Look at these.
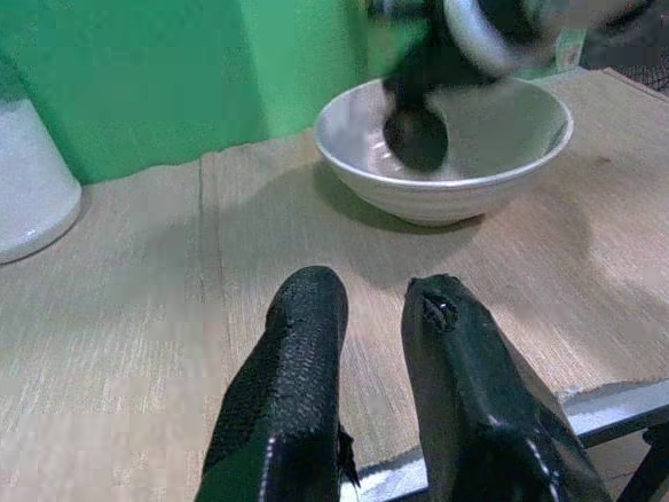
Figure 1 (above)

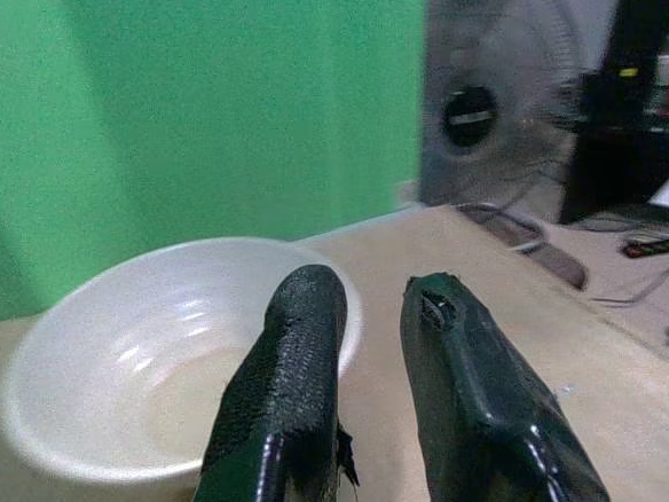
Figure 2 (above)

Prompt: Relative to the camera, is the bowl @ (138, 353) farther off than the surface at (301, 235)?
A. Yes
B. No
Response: B

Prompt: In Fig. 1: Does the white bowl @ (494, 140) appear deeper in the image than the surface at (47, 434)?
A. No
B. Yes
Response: B

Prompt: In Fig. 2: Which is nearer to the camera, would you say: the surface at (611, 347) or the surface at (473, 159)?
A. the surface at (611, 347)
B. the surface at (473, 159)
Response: A

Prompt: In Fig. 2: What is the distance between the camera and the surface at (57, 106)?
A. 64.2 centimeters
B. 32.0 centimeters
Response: B

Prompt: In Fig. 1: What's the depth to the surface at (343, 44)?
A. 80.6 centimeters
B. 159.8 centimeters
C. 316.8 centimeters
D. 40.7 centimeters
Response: D

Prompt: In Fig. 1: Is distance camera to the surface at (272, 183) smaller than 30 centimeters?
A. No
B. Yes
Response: A

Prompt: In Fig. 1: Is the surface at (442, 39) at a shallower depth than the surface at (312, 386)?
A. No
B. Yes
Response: A

